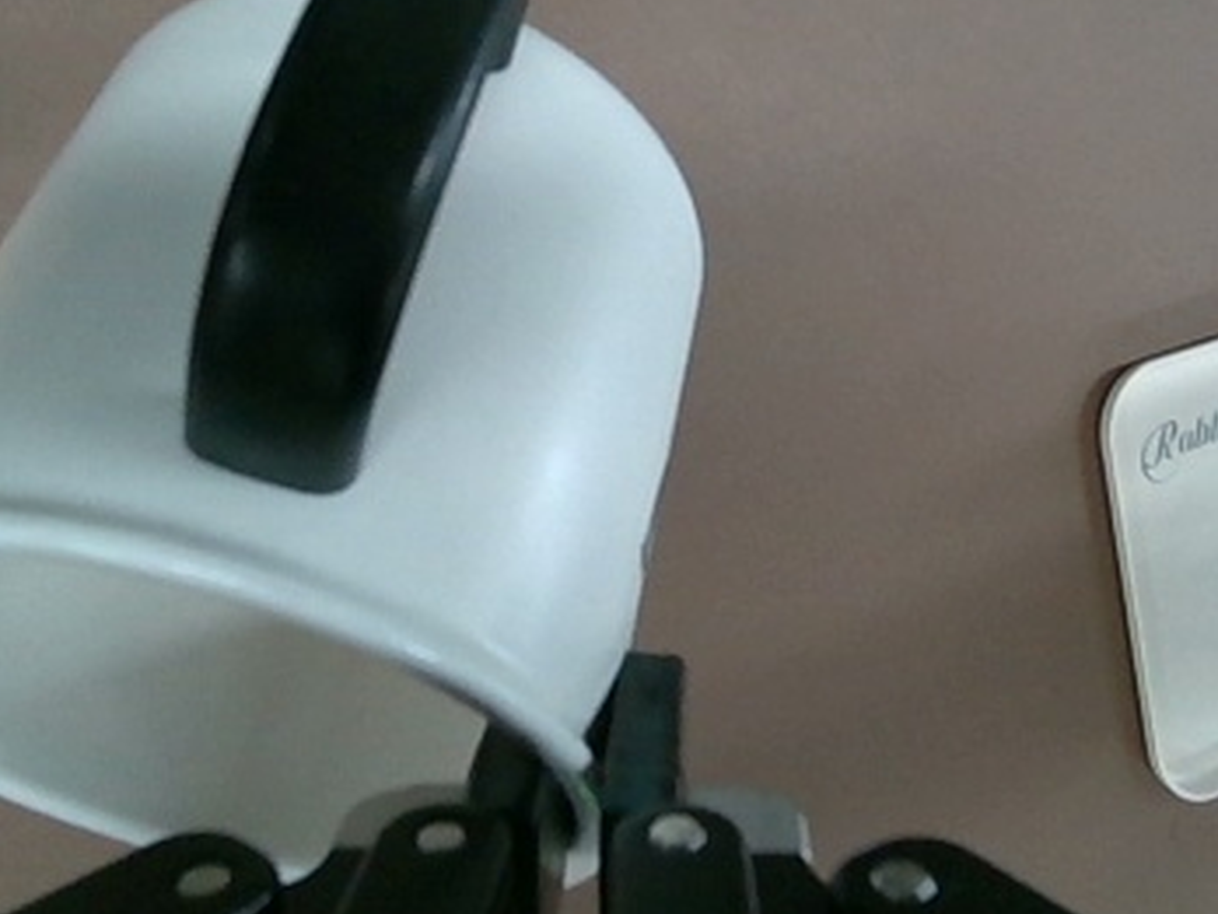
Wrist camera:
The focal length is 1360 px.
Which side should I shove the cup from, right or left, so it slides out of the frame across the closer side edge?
Right
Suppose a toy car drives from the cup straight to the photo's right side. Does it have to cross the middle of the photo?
Yes
